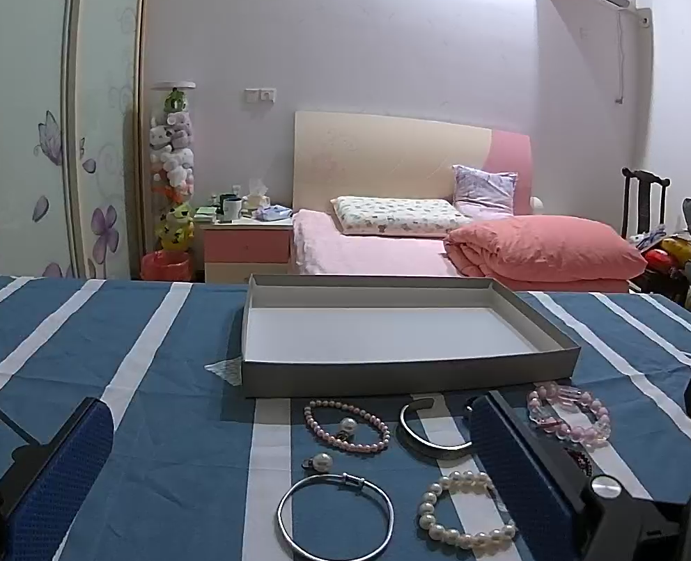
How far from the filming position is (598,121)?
8.289 feet

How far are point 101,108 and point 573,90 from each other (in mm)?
2828

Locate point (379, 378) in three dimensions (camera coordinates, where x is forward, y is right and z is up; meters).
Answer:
(0.340, 0.028, -0.078)

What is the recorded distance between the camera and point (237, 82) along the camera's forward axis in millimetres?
2110

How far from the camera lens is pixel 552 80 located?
238.3cm

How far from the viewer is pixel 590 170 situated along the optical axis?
262.2cm

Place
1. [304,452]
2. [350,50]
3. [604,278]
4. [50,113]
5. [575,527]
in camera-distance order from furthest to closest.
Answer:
[350,50], [604,278], [50,113], [304,452], [575,527]

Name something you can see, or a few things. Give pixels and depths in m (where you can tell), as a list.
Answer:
- pink crystal bracelet (568, 414)
- white pearl bracelet (464, 511)
- silver cuff (432, 431): 0.310 m
- nightstand (248, 248): 2.078 m
- thin silver bangle (334, 519)
- shallow grey tray (404, 372): 0.342 m

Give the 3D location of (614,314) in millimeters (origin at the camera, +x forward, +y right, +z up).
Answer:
(561, 411, -51)

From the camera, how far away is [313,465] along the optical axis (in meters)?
0.261

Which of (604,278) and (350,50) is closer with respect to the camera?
(604,278)

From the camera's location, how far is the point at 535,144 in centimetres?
250.0

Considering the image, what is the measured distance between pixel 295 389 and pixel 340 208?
1.833 m

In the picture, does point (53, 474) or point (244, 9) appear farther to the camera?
point (244, 9)

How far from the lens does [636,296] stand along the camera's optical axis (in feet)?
2.128

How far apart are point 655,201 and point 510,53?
1382 millimetres

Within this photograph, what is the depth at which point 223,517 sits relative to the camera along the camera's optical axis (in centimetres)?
21.4

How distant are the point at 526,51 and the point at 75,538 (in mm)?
2977
